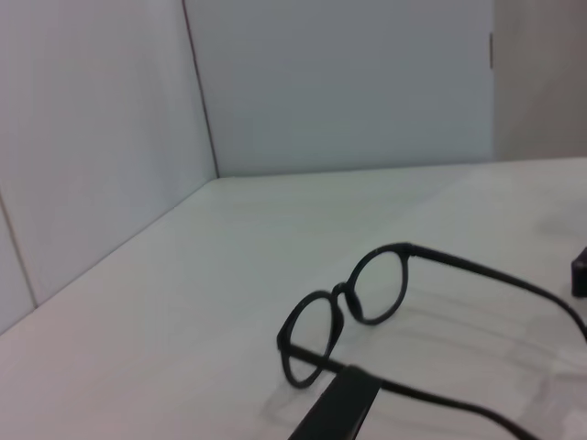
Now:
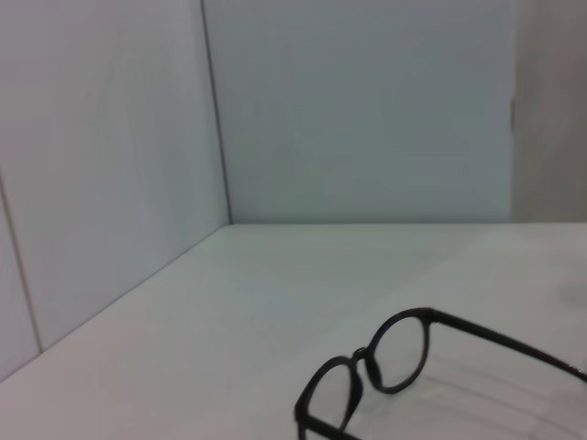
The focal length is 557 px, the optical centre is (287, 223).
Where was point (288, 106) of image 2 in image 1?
[268, 55]
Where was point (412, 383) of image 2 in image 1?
[392, 315]
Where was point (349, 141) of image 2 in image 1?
[331, 88]
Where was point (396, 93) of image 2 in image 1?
[375, 36]
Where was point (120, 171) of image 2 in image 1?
[101, 128]
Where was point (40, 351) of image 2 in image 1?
[35, 306]
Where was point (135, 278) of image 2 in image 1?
[124, 234]
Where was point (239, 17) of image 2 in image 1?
out of view
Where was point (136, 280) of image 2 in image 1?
[126, 236]
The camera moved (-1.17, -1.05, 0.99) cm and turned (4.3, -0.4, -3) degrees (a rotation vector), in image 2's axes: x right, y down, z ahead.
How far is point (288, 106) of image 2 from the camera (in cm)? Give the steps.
Match in image 1: (268, 55)
Lens distortion: small
Corrected for the turn = (268, 55) rotated by (-4.3, 0.4, 3) degrees = (280, 99)
Parallax in x = 280 - 288 = -8 px, too small to triangulate
Estimated depth ≈ 76.6 cm
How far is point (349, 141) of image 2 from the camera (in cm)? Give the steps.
Match in image 1: (331, 88)
Lens distortion: small
Corrected for the turn = (331, 88) rotated by (-4.3, 0.4, 3) degrees = (340, 134)
Parallax in x = 340 - 349 = -9 px, too small to triangulate
Estimated depth ≈ 75.5 cm
